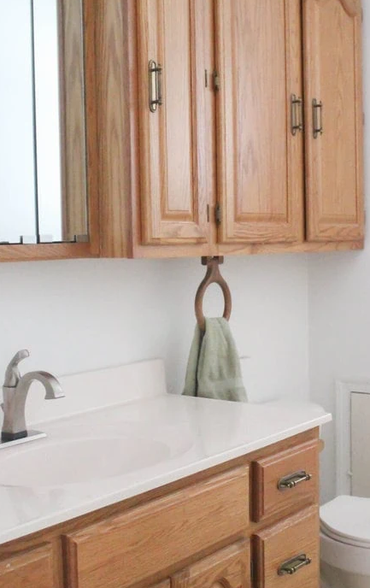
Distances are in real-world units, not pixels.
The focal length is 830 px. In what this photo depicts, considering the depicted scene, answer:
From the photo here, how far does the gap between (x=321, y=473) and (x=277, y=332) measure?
59 centimetres

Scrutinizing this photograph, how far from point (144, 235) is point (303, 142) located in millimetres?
860

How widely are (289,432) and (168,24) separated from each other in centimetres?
103

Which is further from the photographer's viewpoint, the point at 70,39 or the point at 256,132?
the point at 256,132

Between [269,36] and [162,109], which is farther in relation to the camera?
[269,36]

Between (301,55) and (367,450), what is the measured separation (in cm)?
143

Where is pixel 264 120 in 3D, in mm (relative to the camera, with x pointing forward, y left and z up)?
(2414, -230, 499)

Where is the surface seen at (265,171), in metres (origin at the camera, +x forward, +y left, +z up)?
(2.42, -0.23, 0.35)

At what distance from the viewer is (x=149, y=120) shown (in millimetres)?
1974

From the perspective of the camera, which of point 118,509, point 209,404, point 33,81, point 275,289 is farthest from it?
point 275,289

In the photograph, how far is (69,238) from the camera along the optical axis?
1974 millimetres

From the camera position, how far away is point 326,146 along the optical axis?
8.99ft

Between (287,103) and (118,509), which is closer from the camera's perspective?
(118,509)

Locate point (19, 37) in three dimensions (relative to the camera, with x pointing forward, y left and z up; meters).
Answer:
(1.87, 0.37, 0.57)

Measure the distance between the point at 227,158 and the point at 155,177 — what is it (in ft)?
1.07

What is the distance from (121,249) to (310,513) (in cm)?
83

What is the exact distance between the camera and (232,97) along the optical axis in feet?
7.46

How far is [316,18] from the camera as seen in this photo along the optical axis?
2.65m

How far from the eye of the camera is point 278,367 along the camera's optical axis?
3.06 metres

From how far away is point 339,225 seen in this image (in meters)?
2.83

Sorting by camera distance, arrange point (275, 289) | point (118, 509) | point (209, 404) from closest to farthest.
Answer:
point (118, 509)
point (209, 404)
point (275, 289)

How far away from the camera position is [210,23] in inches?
86.3

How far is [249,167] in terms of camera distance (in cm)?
235
